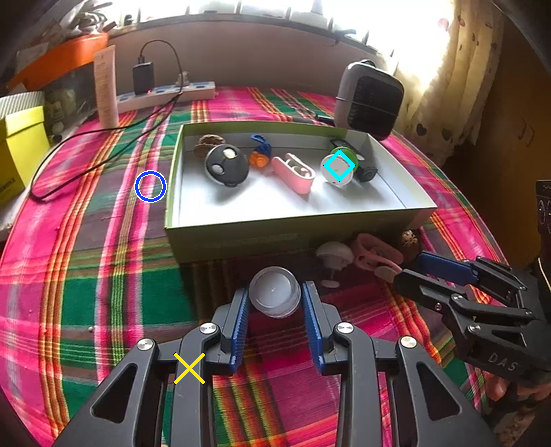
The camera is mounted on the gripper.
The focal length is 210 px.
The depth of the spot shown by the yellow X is six centimetres.
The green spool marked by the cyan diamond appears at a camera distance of twenty centimetres.
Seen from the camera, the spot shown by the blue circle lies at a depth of seventeen centimetres.
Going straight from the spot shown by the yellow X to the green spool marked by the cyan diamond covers twenty-one centimetres.
